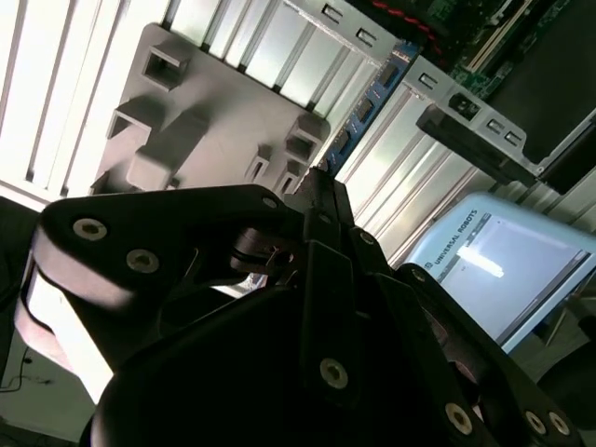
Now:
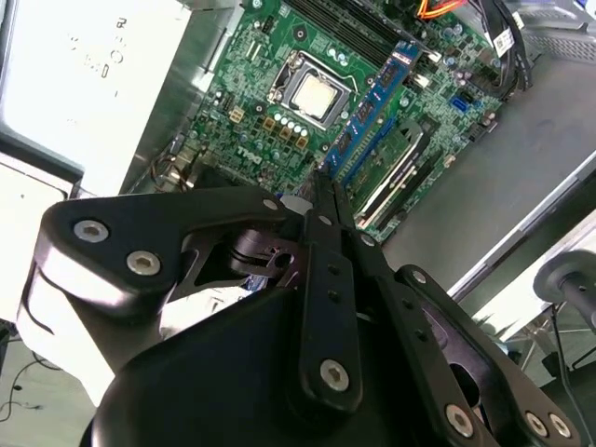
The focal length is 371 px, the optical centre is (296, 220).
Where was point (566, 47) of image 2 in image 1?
out of view
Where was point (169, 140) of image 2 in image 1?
out of view
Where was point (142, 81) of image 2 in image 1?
out of view
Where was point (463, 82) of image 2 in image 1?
out of view
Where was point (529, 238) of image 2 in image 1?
out of view
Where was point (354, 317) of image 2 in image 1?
on the gripper
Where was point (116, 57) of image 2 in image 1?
out of view
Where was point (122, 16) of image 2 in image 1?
out of view
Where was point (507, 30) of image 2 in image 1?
out of view
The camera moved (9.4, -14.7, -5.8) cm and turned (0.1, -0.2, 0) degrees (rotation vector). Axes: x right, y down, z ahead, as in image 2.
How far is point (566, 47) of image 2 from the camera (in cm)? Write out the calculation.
Same point in image 1: out of view, so can't triangulate
Depth ≈ 27.8 cm
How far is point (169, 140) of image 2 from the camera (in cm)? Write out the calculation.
Same point in image 1: out of view, so can't triangulate
Depth ≈ 34.8 cm
